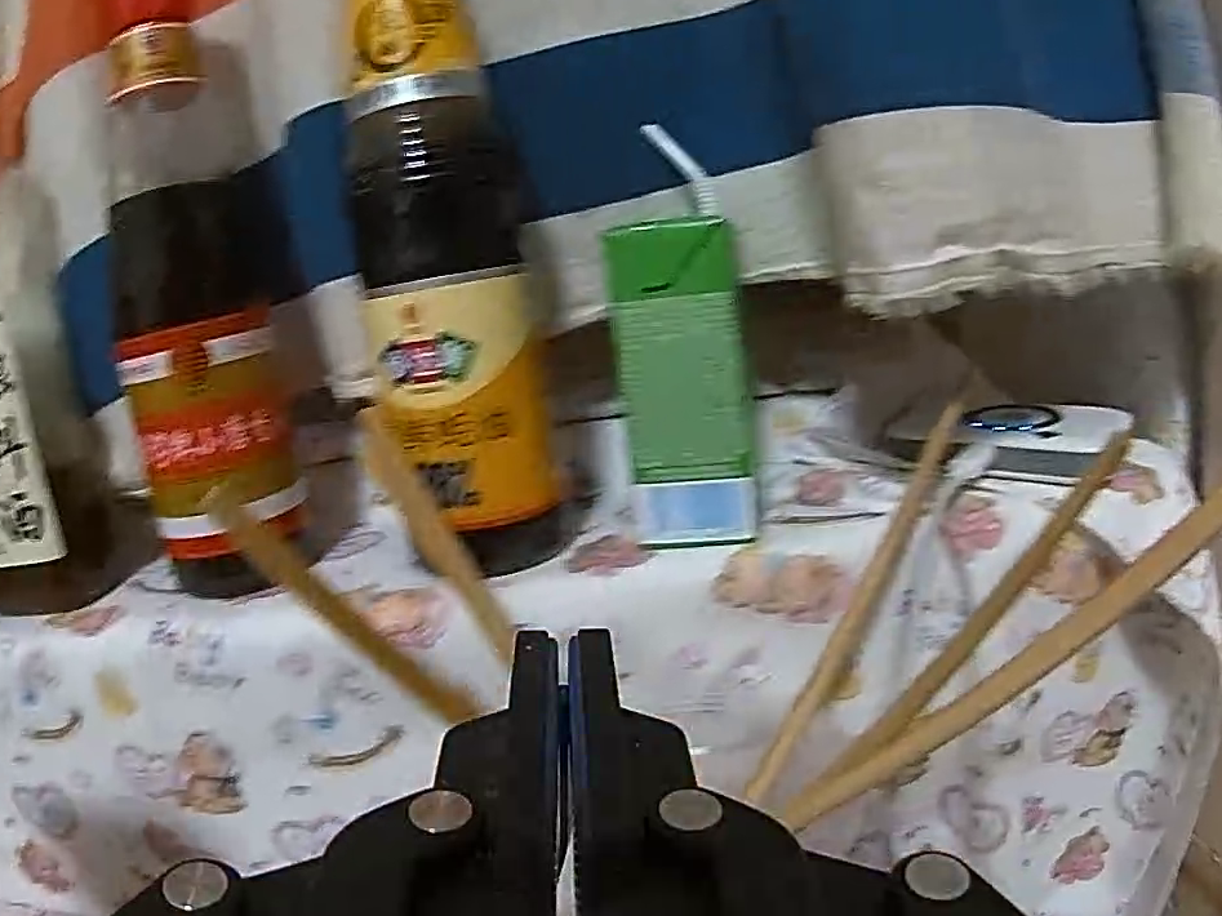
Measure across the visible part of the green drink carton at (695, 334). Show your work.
True size ≈ 4.2 cm
Endpoints: (612, 345), (742, 329)
Size in the image = sqrt((742 - 612)^2 + (345 - 329)^2) = 131 px
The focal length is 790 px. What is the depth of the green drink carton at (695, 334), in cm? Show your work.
Distance = focal length * true size / size in the image = 790 * 4.2 / 131 = 25.3 cm
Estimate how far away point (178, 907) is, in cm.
6.0
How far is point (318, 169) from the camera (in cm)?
27.2
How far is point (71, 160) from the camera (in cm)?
27.0
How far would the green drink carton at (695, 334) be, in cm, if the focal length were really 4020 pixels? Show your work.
Distance = focal length * true size / size in the image = 4020 * 4.2 / 131 = 128.9 cm
